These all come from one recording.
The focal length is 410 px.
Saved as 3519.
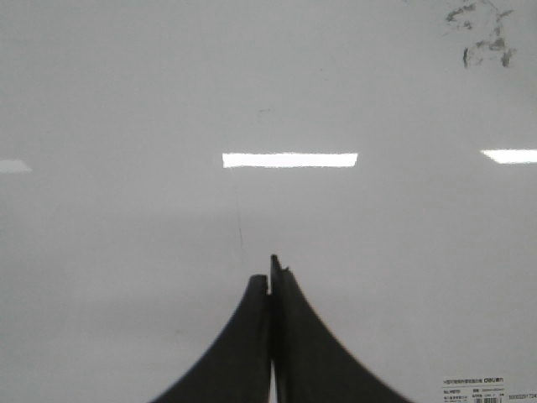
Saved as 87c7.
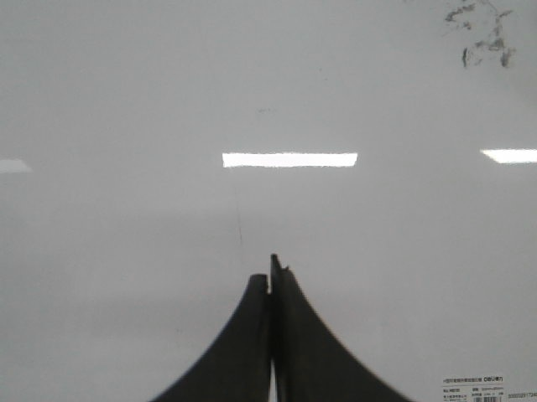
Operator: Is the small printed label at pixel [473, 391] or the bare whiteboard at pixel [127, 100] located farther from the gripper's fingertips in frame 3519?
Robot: small printed label
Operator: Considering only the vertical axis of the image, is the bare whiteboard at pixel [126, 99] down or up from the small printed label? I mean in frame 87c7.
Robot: up
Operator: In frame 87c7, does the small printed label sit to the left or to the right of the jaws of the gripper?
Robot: right
